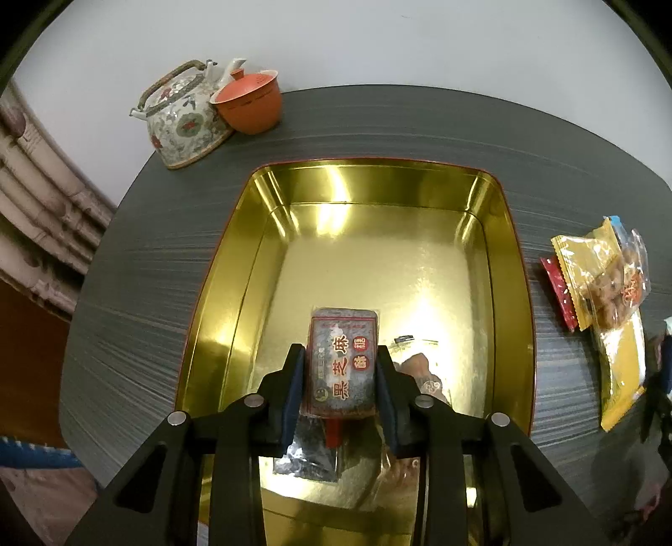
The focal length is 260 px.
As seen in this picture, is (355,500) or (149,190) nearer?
(355,500)

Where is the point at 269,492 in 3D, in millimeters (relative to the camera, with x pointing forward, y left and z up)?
(123, 43, -134)

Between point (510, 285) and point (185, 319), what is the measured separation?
9.17 inches

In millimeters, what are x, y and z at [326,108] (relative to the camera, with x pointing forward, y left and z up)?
(282, 12, 231)

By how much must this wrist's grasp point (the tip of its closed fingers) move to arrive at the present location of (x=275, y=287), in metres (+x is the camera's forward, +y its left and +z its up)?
(0.051, 0.043, 0.033)

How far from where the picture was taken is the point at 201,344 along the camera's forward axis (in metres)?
0.131

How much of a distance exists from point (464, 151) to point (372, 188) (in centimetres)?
13.0

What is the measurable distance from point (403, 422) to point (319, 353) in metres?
0.050

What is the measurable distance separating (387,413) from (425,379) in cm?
5.6

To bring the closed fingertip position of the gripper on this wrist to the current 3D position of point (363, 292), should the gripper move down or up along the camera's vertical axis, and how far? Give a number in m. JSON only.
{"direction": "up", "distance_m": 0.030}

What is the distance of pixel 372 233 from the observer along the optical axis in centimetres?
18.7

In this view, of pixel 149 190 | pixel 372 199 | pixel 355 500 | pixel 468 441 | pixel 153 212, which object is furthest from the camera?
pixel 149 190

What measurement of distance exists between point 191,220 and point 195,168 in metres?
0.100

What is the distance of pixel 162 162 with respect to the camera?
0.309 metres

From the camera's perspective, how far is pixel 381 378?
0.095 metres

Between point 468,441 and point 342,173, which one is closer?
point 468,441

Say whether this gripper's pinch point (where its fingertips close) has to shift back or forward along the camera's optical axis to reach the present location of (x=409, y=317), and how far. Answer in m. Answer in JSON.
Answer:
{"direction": "forward", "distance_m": 0.028}

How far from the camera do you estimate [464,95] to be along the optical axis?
10.72 inches

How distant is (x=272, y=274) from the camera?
7.31 inches

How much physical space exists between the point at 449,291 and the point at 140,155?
0.564 metres

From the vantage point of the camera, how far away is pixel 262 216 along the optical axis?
190mm

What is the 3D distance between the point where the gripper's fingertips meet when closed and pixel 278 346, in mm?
50

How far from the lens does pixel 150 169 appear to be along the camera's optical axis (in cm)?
31.1

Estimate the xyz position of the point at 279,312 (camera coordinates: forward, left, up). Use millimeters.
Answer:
(173, 39, -19)

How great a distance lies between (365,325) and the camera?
11.4cm

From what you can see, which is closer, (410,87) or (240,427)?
(240,427)

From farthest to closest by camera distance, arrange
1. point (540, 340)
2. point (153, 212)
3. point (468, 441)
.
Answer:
point (153, 212), point (540, 340), point (468, 441)
